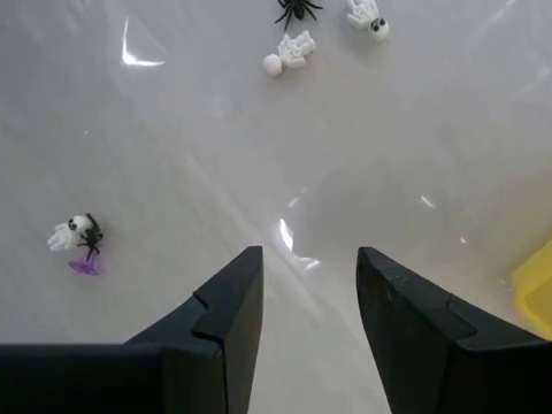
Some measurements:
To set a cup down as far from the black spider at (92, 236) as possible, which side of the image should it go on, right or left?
Right

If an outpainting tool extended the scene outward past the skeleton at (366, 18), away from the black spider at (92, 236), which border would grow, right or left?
Right

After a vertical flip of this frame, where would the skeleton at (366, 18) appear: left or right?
Right

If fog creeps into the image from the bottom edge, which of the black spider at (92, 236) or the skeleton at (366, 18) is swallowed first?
The black spider

